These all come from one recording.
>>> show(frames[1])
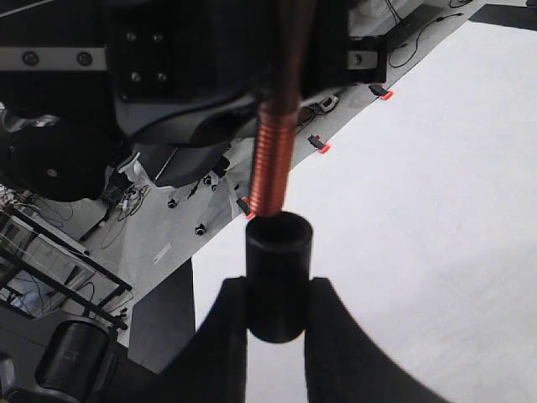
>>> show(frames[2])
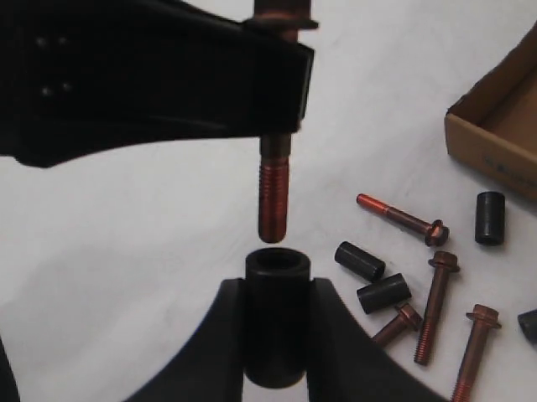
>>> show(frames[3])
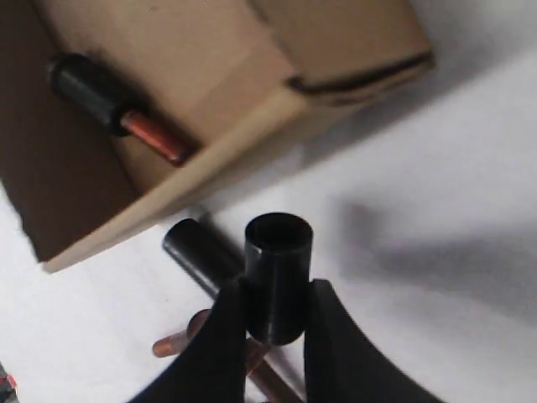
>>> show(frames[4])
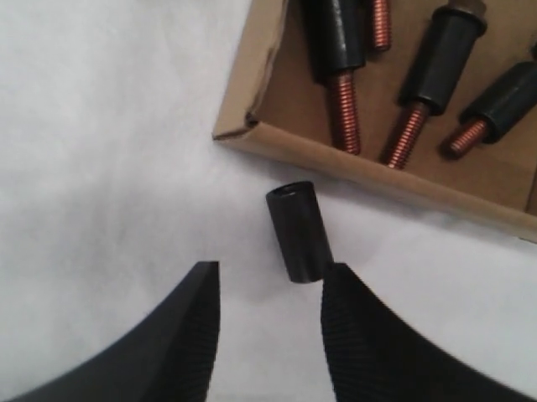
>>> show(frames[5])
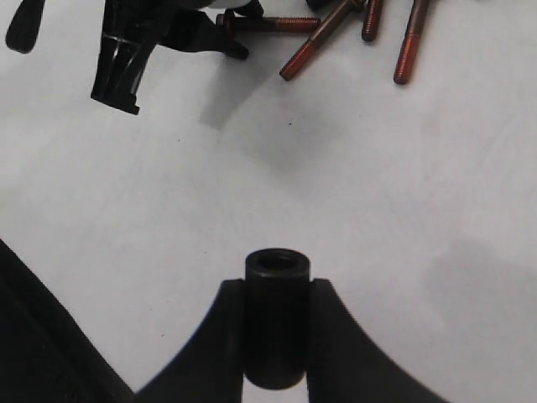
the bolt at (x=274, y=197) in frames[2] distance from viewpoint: 10.6 cm
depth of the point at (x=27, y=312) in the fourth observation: 13.5 cm
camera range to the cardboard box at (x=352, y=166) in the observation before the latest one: 11.0 cm
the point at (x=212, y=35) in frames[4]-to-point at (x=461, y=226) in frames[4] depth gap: 3.8 cm
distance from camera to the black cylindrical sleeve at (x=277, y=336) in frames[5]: 10.4 cm
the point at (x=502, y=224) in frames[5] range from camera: 21.7 cm
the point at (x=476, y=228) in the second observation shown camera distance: 27.9 cm
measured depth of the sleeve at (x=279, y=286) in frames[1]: 10.4 cm
